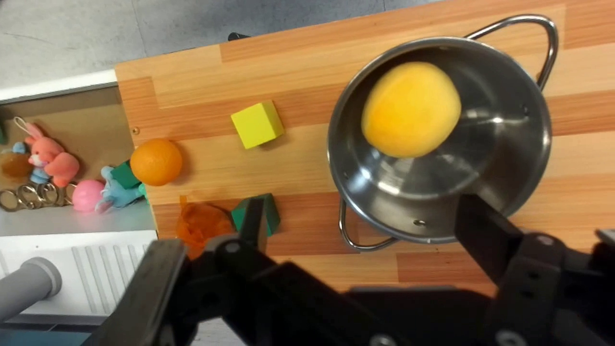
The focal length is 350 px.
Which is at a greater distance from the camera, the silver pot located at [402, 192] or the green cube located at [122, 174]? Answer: green cube
